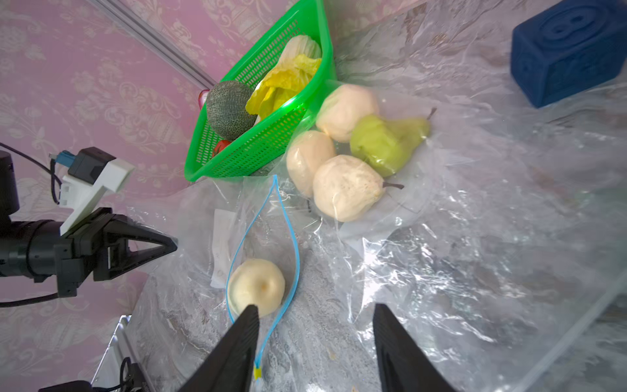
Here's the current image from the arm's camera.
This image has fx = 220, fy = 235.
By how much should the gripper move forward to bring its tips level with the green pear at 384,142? 6.7 in from the fingertips.
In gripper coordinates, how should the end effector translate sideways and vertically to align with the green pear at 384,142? You'd move 2.9 in to the right and 1.1 in up.
